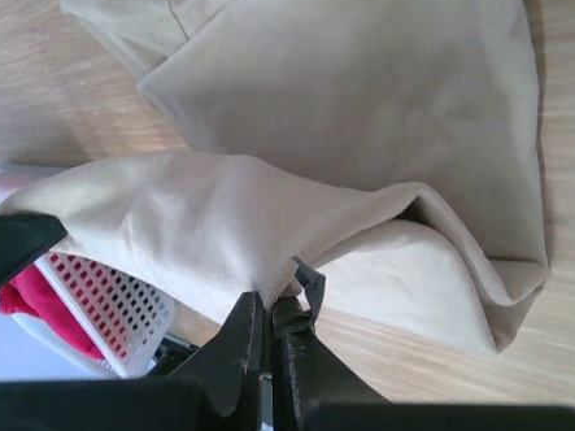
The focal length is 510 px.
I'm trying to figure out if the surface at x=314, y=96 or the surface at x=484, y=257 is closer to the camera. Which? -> The surface at x=484, y=257
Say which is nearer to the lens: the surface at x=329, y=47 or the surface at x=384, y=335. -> The surface at x=329, y=47
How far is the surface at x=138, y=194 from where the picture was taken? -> 10 inches
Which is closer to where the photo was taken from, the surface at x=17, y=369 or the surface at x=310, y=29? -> The surface at x=310, y=29
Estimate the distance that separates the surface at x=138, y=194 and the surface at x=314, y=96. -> 4 inches
